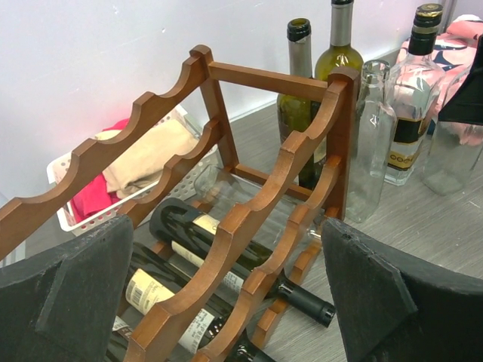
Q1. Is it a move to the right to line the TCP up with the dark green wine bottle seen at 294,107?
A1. Yes

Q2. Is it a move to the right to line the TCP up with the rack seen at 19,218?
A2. No

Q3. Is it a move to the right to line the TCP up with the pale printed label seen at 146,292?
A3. No

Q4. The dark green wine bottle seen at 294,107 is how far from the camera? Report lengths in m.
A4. About 0.446 metres

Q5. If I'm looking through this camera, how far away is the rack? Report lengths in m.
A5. About 0.314 metres

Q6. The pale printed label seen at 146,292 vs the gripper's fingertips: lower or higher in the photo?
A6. Lower

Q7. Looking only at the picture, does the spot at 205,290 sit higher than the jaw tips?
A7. No

